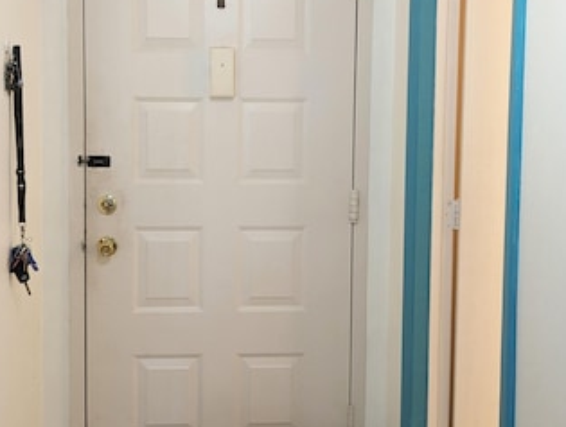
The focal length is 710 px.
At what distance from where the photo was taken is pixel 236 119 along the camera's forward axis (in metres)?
2.47

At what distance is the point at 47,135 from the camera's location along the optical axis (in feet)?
7.84

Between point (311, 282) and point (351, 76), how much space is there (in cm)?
75

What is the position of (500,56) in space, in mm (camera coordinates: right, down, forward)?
(676, -494, 2250)

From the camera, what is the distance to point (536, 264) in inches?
61.8

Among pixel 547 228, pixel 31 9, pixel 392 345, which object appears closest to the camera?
pixel 547 228

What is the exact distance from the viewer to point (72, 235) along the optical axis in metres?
2.46

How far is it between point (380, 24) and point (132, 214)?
110 centimetres

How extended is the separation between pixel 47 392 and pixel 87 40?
4.07ft

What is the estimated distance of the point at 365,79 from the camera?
8.24 ft

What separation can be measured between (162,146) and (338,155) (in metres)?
0.62

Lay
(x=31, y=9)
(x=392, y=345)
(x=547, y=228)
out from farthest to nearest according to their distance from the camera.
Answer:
(x=392, y=345) > (x=31, y=9) > (x=547, y=228)

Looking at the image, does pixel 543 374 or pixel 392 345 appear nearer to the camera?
pixel 543 374

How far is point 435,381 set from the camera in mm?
2391

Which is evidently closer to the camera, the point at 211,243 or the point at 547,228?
the point at 547,228

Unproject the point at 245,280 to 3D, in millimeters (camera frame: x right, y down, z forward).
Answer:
(-138, 237, 2578)

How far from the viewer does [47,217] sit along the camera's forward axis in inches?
95.7

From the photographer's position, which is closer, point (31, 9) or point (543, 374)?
point (543, 374)

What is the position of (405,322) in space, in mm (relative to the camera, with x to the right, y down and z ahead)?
(403, 357, 2463)

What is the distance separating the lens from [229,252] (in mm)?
2551

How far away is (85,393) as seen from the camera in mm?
2556

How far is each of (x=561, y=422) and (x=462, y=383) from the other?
92 centimetres

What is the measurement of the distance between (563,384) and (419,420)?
1011mm
